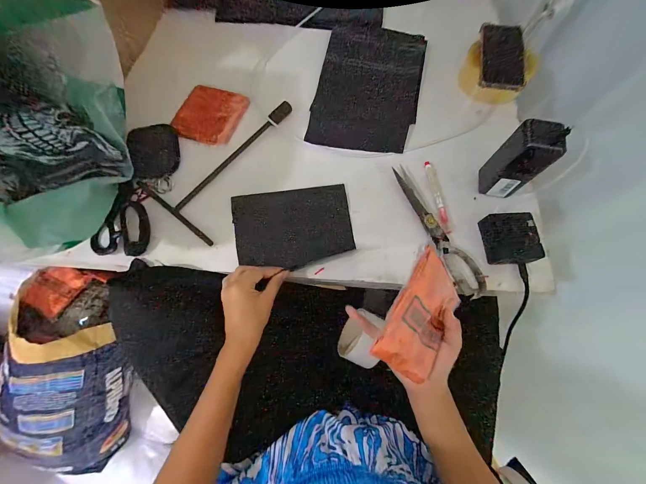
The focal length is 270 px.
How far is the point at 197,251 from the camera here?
44.1 cm

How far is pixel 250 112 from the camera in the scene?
1.756ft

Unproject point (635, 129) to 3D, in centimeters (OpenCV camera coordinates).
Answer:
(65.6, -23.6, 57.7)

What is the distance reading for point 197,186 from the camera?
1.570 feet

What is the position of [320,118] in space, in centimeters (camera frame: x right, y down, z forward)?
(-0.4, -23.8, 52.7)

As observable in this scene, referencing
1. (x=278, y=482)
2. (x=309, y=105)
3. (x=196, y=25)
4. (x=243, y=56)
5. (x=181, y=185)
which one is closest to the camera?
(x=278, y=482)

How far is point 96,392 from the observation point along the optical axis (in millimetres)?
750

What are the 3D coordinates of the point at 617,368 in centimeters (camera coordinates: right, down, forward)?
(62.0, 26.6, 57.8)

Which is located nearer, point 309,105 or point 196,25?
point 309,105

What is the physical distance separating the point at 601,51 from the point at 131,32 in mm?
1121

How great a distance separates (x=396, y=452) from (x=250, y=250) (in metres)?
0.346

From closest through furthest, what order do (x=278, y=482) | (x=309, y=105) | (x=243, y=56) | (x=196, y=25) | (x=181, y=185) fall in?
(x=278, y=482)
(x=181, y=185)
(x=309, y=105)
(x=243, y=56)
(x=196, y=25)

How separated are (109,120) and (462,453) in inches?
25.54

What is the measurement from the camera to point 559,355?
0.754 meters

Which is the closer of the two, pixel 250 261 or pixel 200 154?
pixel 250 261

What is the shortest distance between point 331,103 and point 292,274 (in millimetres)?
346

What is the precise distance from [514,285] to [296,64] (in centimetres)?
58.5

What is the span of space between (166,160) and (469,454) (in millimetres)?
622

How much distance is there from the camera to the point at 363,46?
59.2 centimetres

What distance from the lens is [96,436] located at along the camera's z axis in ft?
2.694

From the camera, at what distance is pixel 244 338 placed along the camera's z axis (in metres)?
0.339

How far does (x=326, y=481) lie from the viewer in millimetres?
314

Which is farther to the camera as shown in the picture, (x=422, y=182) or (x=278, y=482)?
(x=422, y=182)
